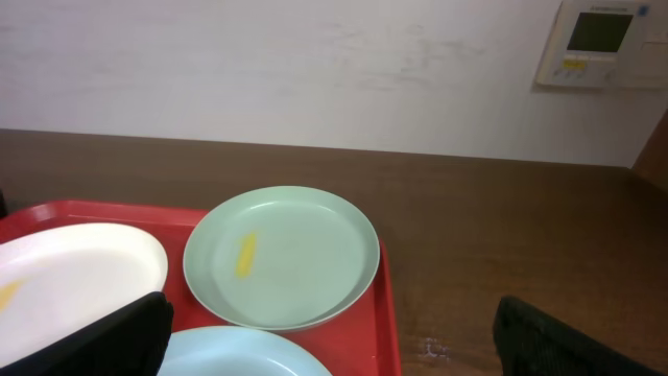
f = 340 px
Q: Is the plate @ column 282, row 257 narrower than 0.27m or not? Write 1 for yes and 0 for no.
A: 1
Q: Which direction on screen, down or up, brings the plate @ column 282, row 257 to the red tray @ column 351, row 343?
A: down
